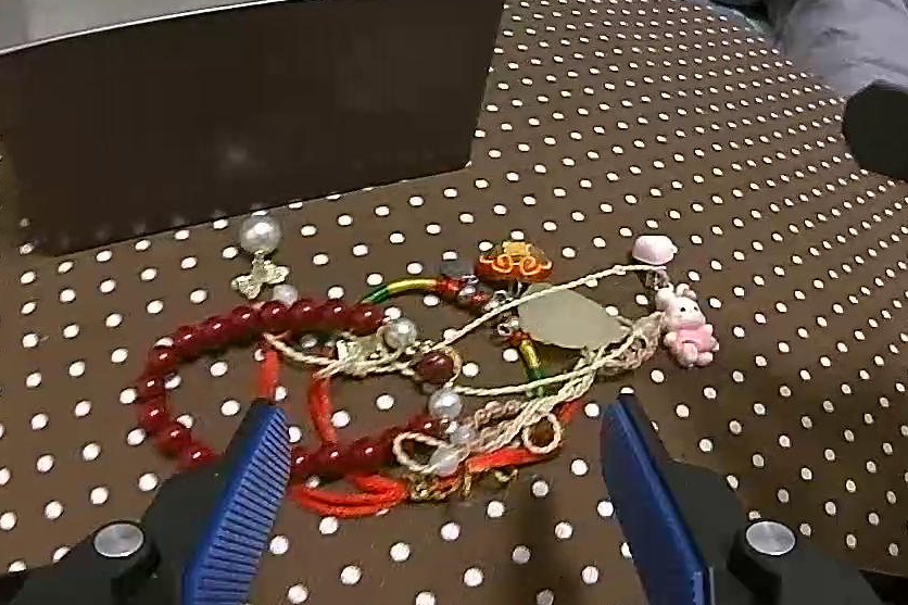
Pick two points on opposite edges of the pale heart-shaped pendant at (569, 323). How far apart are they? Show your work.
Actual span ≈ 2.5 cm
Opposite edges: (527, 299), (608, 345)
Span in pixels = √((608 - 527)² + (345 - 299)²) = 93 px
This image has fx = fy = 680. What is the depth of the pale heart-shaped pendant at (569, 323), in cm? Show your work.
Depth = focal length × actual span / span in pixels = 680 × 2.5 / 93 = 18.3 cm
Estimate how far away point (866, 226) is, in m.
0.244
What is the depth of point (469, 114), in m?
0.203
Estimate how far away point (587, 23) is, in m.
0.312
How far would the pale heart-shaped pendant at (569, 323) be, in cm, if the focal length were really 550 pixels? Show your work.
Depth = focal length × actual span / span in pixels = 550 × 2.5 / 93 = 14.8 cm
